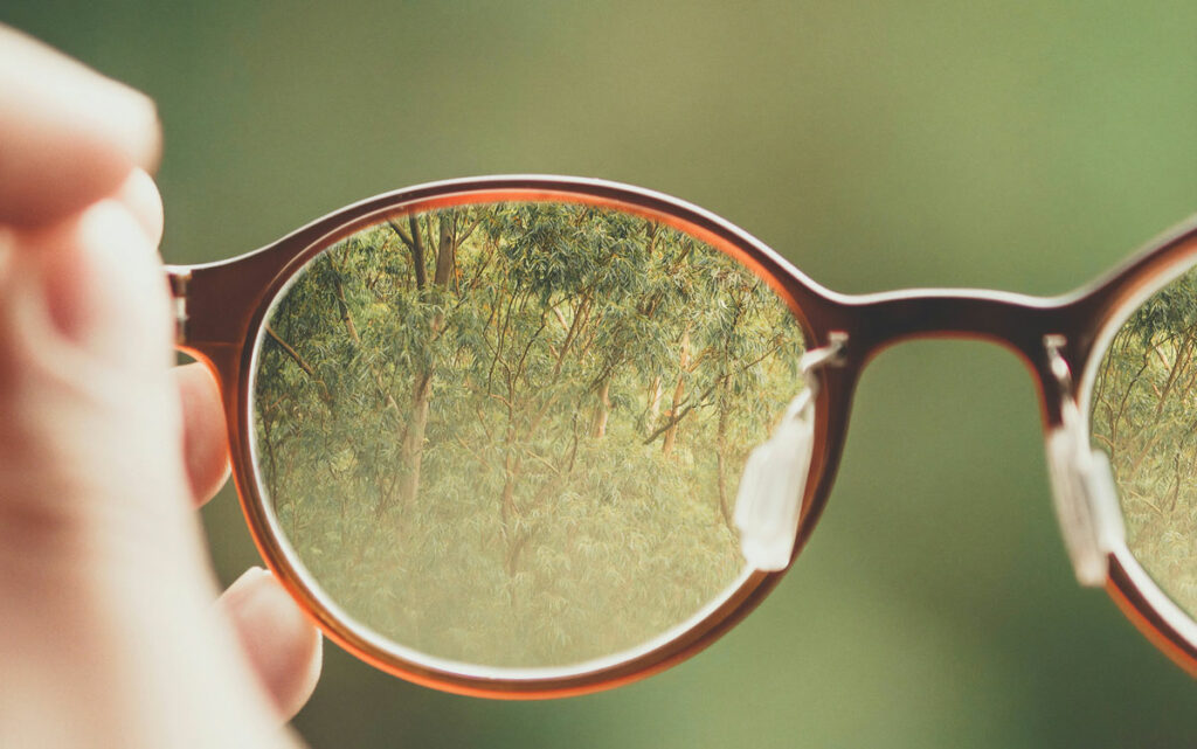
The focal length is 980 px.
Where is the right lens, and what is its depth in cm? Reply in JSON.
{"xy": [516, 425], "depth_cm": 8.7}
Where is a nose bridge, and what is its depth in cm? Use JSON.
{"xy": [961, 323], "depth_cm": 8.1}
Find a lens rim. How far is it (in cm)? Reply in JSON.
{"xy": [442, 195], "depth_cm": 8.4}
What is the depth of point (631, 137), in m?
0.111
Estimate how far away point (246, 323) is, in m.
0.083
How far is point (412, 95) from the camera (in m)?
0.115
